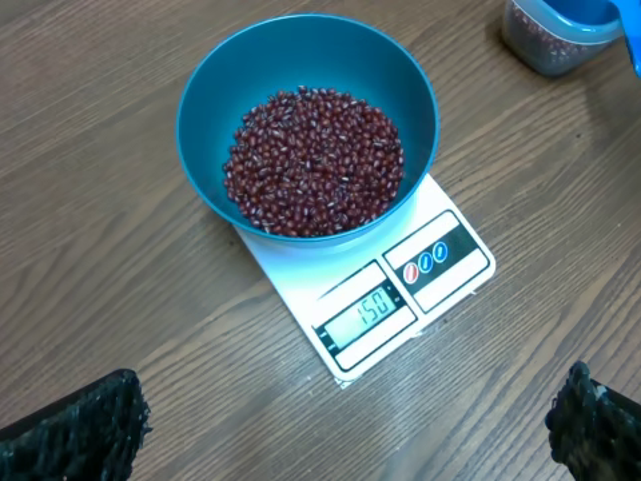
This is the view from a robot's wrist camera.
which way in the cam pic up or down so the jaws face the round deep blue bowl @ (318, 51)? up
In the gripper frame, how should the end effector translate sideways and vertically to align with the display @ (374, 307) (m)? 0.013 m to the right and 0.113 m down
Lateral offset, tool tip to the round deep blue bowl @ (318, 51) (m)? 0.029 m to the left
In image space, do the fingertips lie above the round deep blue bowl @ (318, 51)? no
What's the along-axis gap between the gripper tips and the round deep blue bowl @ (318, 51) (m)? approx. 0.283 m
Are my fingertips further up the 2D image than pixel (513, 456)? yes
